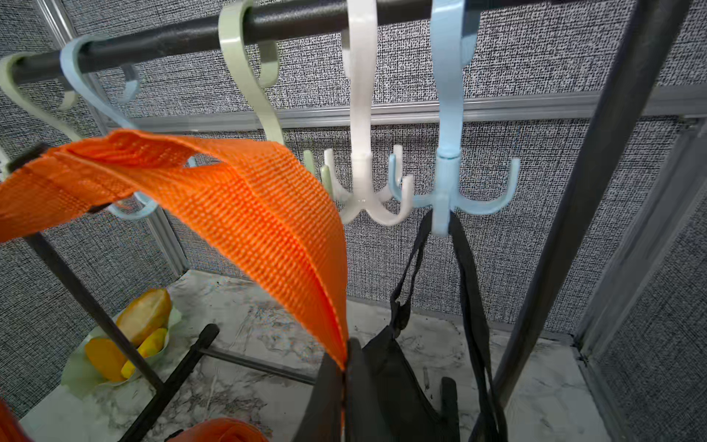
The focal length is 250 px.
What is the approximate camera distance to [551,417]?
1.463 ft

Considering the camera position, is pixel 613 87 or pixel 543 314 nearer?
pixel 613 87

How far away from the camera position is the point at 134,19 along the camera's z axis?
20.91 inches

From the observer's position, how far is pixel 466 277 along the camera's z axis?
158 mm

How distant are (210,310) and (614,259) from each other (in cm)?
97.9

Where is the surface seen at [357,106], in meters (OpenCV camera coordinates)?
(0.007, -0.060, 0.147)

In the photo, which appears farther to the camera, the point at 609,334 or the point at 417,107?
the point at 609,334

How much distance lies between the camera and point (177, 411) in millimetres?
518

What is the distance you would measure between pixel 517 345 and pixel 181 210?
24.5 centimetres

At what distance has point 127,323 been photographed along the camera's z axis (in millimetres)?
607

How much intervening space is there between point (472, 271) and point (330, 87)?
16.97 inches

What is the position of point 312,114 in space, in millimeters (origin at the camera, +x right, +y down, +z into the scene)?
(-63, -184, 484)

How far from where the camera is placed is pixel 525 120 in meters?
0.412

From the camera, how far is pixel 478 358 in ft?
0.562

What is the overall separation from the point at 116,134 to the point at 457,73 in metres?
0.139

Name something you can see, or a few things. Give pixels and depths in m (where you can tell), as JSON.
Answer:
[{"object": "white hook", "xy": [361, 179], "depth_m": 0.173}, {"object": "strap", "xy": [249, 214]}]

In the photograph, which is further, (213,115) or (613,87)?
(213,115)

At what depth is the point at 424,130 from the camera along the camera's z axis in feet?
1.525
